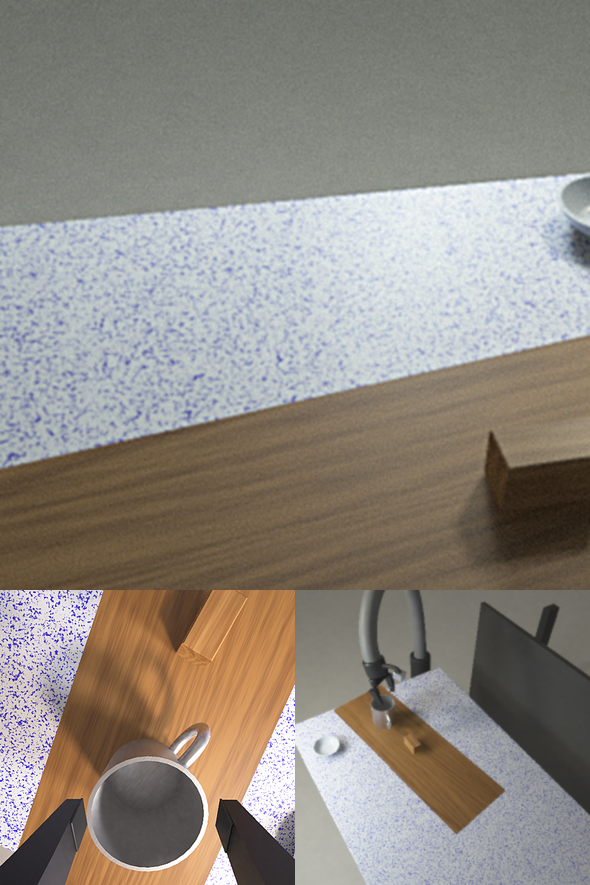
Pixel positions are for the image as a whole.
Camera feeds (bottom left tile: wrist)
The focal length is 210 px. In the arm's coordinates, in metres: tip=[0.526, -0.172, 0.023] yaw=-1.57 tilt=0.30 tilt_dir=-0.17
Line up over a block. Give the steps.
Block: at (211, 626)
Where the gripper would land: (144, 758)
Offset right in the picture ≈ 0.056 m
Offset up in the picture ≈ 0.122 m
Picture right, in the arm's axes = (cos(yaw), sin(yaw)) = (cos(-1.57), sin(-1.57)) = (0.001, -1.000)
Picture up, in the arm's axes = (-sin(yaw), cos(yaw)) = (1.000, 0.001)
Move = offset right · picture right + offset up · picture up = 0.056 · (0.001, -1.000) + 0.122 · (1.000, 0.001) = (0.122, -0.056) m
Target = tip + move = (0.526, -0.172) + (0.122, -0.056) = (0.648, -0.228) m
Distance to move = √(0.122² + (-0.056)²) = 0.134 m
Lined up before the move (within 0.02 m)? 0.134 ≥ 0.02, so no
